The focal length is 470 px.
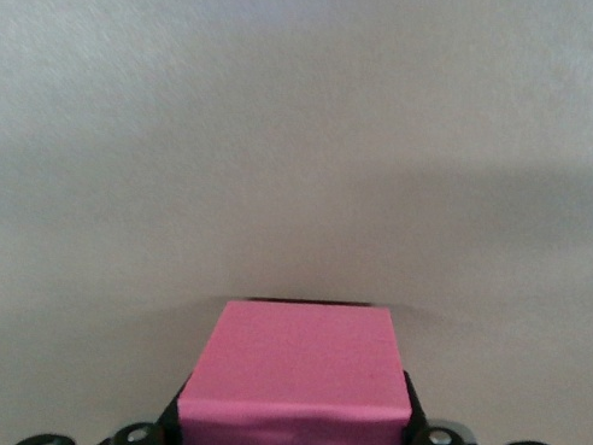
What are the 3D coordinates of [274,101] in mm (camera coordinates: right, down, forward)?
(-7, -41, 160)

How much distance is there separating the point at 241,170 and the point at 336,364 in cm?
7.4

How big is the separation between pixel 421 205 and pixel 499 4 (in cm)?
7.0

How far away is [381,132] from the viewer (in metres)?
0.160

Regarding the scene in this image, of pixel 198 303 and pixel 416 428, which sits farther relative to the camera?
pixel 198 303

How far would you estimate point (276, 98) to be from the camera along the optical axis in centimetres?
16.0

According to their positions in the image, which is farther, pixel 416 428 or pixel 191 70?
pixel 191 70

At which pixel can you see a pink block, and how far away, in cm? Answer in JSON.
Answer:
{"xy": [292, 387], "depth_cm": 12.5}

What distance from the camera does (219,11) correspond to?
0.154m

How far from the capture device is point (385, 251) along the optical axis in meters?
0.170

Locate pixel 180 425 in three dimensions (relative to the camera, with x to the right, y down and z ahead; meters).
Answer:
(-0.030, 0.053, 0.122)

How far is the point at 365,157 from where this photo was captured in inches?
6.38

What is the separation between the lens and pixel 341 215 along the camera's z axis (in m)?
0.168

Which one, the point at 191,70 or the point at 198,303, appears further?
the point at 198,303

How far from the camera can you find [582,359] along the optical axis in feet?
0.572

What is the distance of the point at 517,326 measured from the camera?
0.173 meters

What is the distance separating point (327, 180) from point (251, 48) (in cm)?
5.0

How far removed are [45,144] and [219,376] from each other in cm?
10.5
